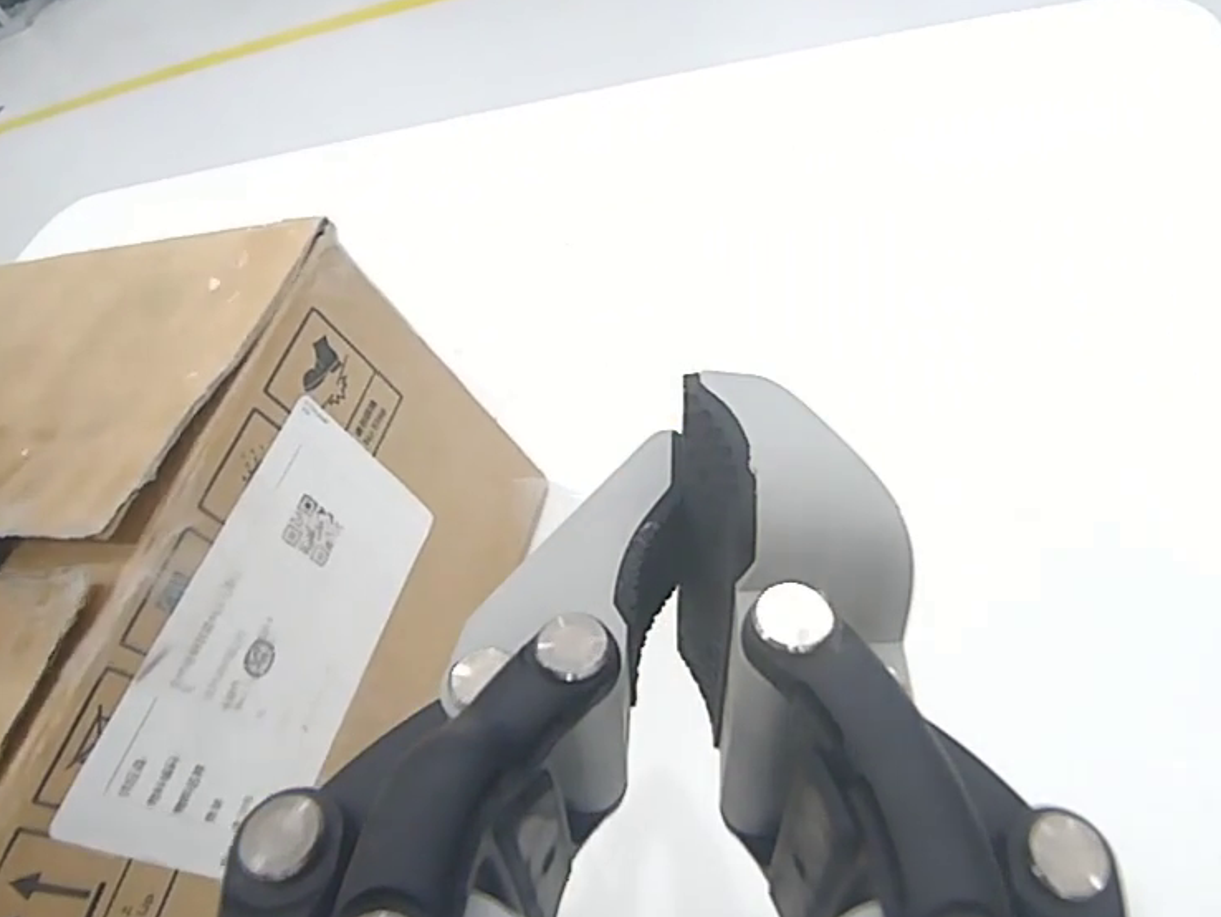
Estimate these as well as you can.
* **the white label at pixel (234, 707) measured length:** 0.13 m
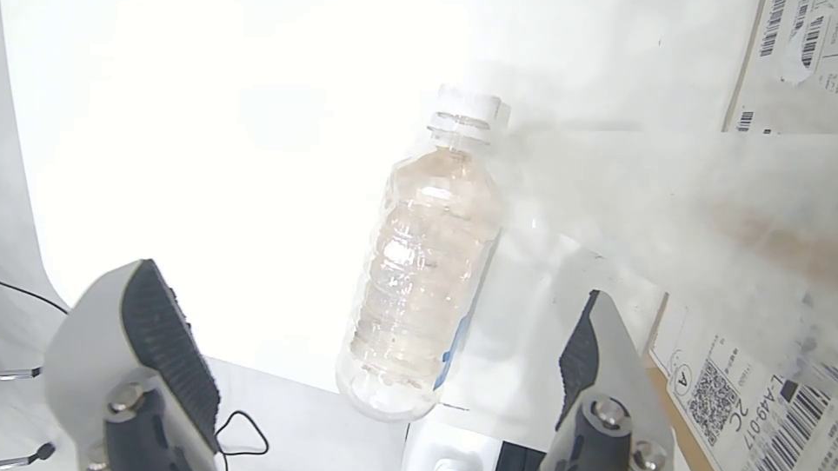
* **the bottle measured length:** 0.18 m
